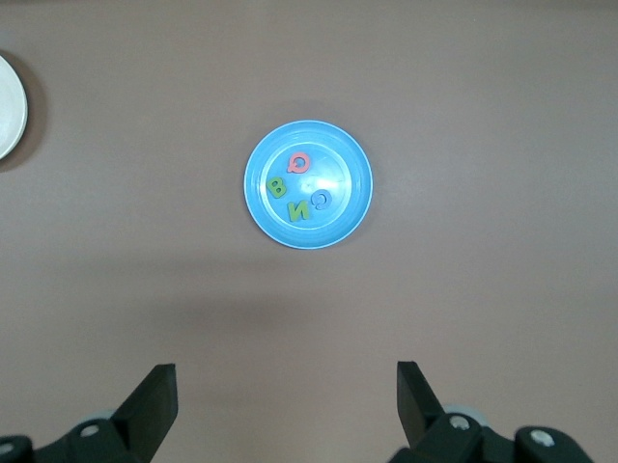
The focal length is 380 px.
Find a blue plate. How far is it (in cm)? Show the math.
Location: (307, 174)
Endpoints: (244, 184), (372, 184)
Size in the image = 372 - 244 = 128 px
Physical size ≈ 19.6 cm
Distance = focal length * physical size / size in the image = 380 * 19.6 / 128 = 58.2 cm
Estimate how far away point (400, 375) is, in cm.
14.2
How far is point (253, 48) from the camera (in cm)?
58.9
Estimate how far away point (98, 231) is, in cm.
60.6
